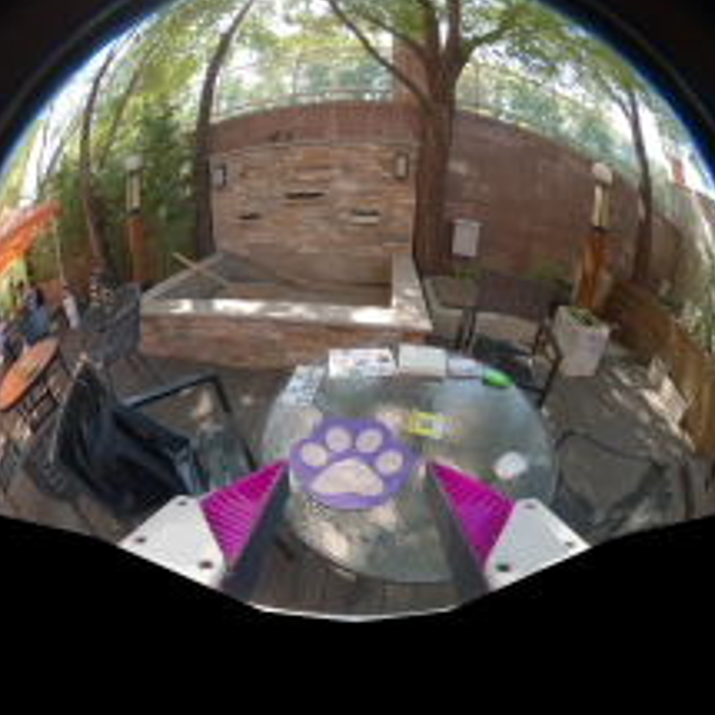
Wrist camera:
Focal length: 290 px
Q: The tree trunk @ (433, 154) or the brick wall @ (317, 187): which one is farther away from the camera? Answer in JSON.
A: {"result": "brick wall"}
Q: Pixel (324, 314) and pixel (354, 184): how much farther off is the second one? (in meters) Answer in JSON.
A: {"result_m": 1.04}
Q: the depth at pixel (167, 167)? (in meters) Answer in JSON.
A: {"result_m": 2.21}
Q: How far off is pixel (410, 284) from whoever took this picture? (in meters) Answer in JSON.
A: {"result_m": 2.39}
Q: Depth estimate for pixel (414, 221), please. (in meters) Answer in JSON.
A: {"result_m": 3.07}
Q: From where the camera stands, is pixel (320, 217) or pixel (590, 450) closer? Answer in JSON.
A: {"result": "pixel (590, 450)"}
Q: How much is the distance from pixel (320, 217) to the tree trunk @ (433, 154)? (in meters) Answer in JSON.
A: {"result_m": 1.52}
